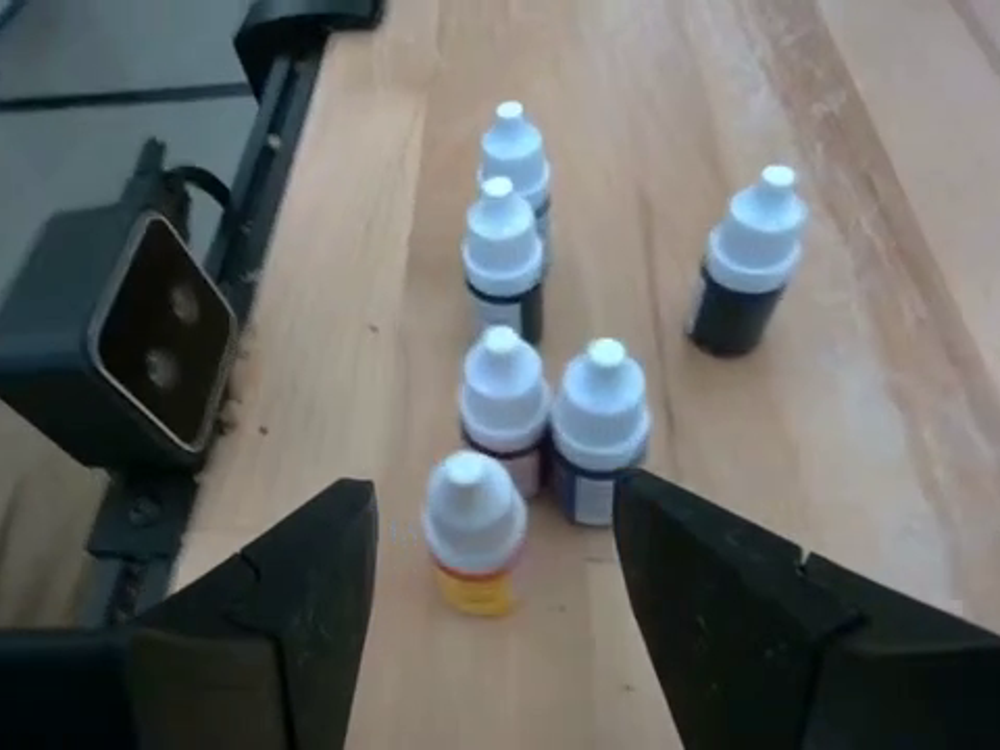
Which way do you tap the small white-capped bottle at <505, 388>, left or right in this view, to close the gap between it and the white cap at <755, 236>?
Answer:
Right.
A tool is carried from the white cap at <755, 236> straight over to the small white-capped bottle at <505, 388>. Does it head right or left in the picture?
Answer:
Left.
